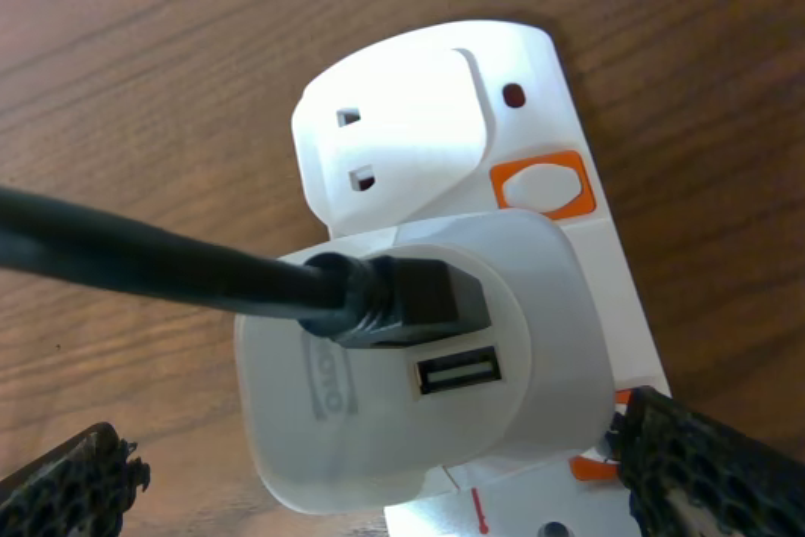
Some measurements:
Q: Report fingertip-to-orange-red switch near <538, 185> range. Measure in millimeters. Roughly is fine. Leave out the unit.
A: 70
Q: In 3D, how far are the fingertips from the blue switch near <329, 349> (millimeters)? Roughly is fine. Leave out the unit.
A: no blue switch in view
Q: Which way is the plug adapter near <388, 378> from the hand, and how far along each of the hand's axes (millimeters)? Roughly is fine. Leave out the unit. Positive means right and up and forward.
A: [6, 21, -5]
Q: Any socket in view? Write 1 for yes and 0 for no.
A: 1
